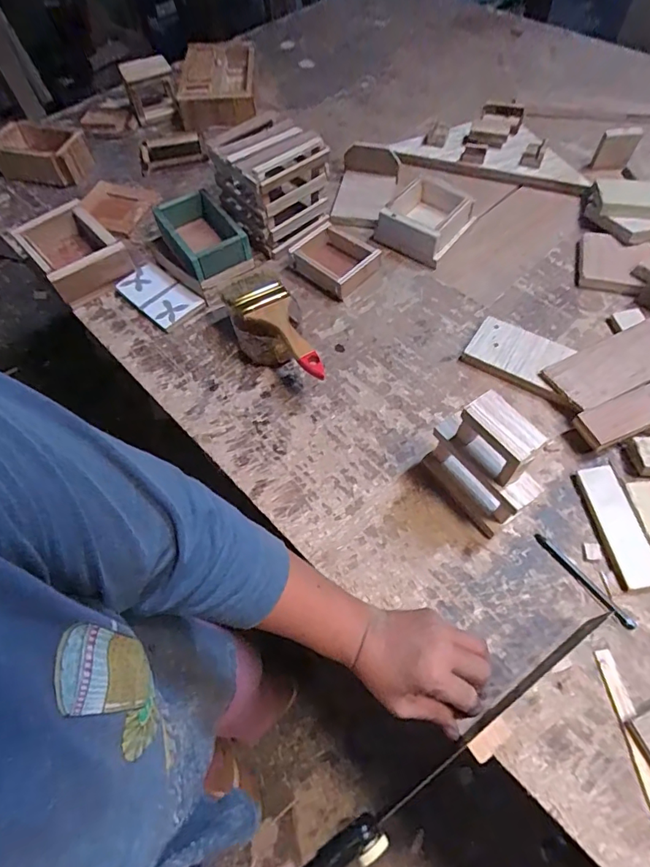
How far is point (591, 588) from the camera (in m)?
0.469
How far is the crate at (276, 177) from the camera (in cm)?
71.9
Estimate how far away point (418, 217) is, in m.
0.689
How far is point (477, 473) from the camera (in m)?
0.441
